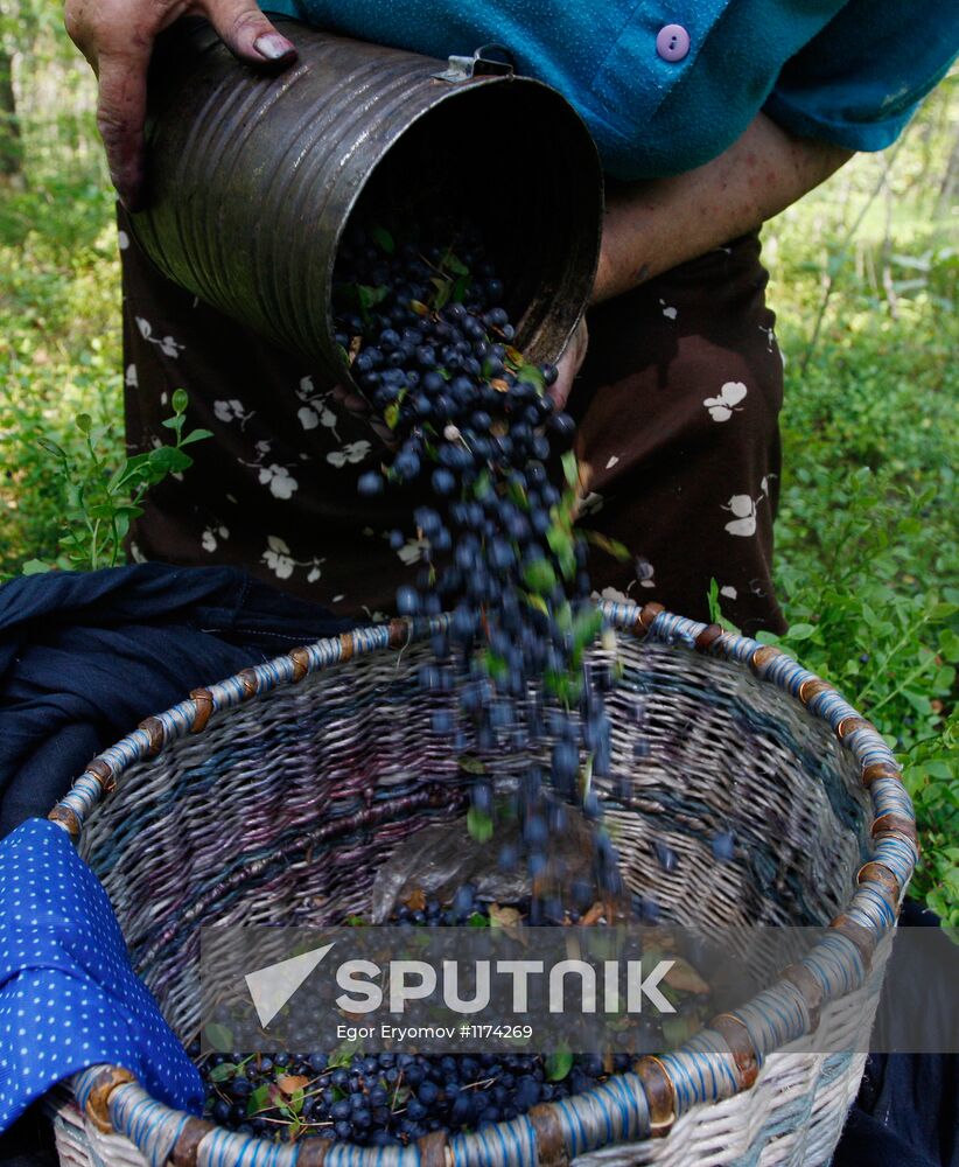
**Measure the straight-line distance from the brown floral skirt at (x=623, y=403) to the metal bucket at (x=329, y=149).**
35.4 cm

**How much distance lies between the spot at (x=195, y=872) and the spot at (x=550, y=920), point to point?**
21.5 cm

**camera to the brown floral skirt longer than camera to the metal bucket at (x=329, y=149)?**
yes

